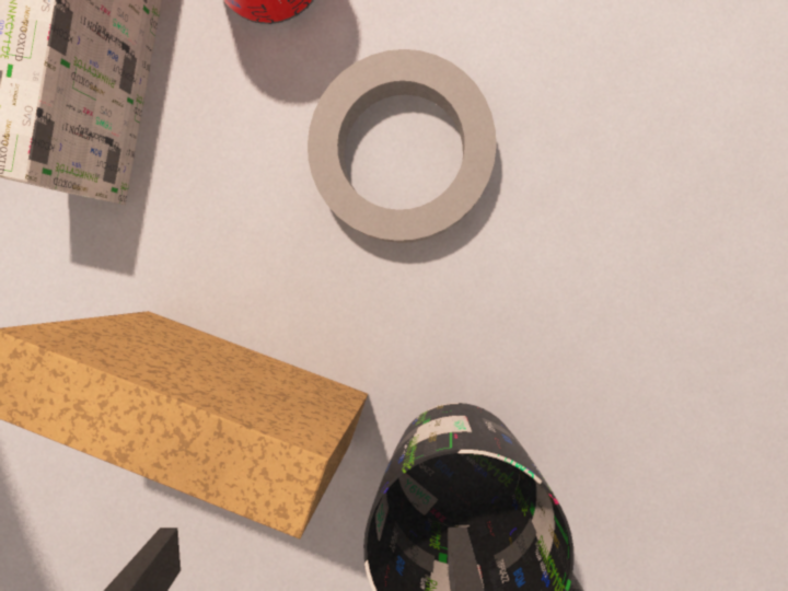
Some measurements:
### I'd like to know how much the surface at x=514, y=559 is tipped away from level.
87°

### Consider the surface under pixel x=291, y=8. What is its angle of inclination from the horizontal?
90°

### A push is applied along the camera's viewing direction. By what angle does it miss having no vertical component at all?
85°

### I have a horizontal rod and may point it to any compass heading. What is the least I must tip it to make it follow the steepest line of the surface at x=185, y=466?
0°

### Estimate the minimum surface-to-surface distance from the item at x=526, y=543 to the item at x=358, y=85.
10.4 centimetres

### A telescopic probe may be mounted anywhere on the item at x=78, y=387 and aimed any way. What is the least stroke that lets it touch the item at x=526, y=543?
2.4 centimetres

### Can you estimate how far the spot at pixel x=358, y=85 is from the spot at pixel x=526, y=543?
27.7 centimetres

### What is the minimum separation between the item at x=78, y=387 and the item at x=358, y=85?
9.6 centimetres

